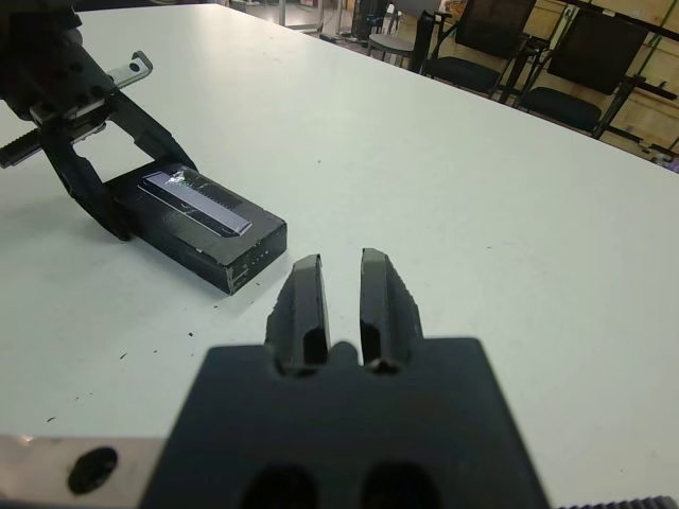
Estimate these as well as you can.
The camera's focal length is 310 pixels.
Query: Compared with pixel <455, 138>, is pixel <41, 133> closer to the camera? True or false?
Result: True.
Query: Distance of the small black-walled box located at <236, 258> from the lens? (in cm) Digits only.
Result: 18.7
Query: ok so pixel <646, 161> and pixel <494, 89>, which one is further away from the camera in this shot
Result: pixel <494, 89>
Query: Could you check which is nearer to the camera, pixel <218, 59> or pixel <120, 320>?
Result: pixel <120, 320>
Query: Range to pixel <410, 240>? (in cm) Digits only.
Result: 26.1
